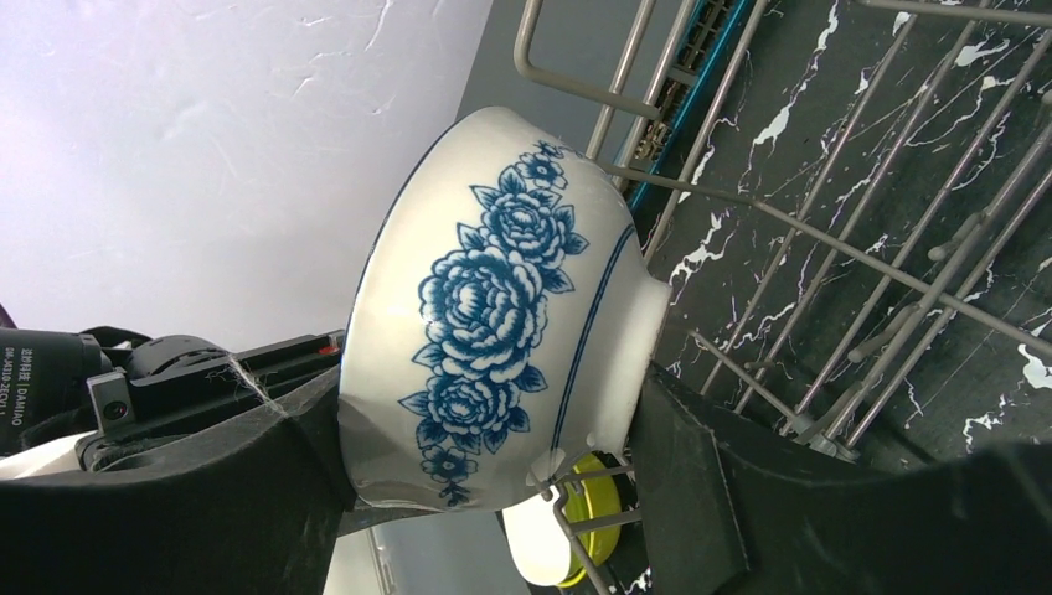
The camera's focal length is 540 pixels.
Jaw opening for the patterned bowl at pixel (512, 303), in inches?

2.5 inches

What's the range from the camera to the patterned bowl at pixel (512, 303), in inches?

4.3 inches

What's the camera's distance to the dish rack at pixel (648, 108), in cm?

23.9 centimetres

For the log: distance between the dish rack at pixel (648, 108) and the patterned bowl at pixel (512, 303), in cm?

16.7 centimetres

